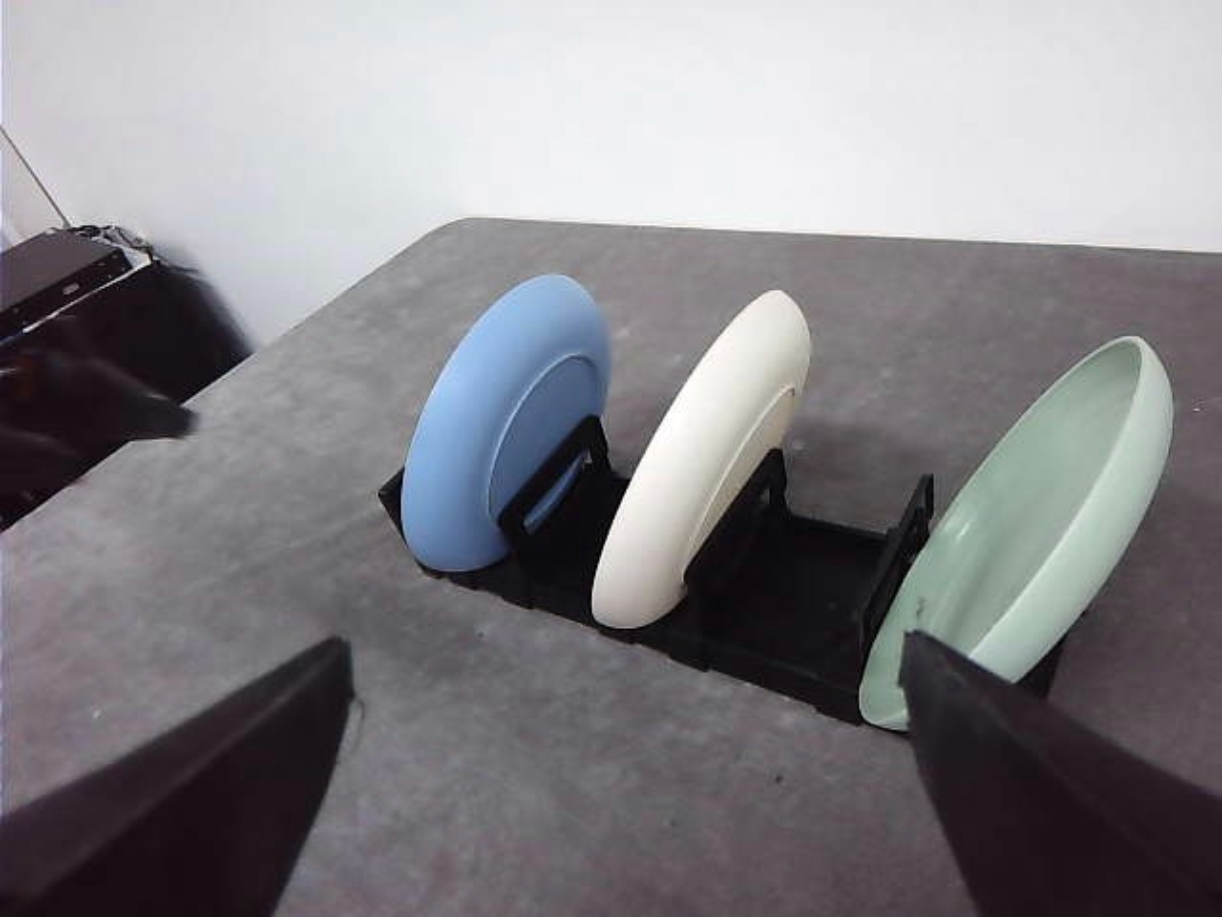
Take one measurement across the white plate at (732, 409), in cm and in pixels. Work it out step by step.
Real size: about 18.0 cm
Edge pixels: (599, 622), (798, 309)
Size in pixels = sqrt((798 - 599)^2 + (622 - 309)^2) = 371 px
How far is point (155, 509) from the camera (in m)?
0.774
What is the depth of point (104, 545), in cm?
75.1
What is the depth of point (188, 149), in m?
1.395
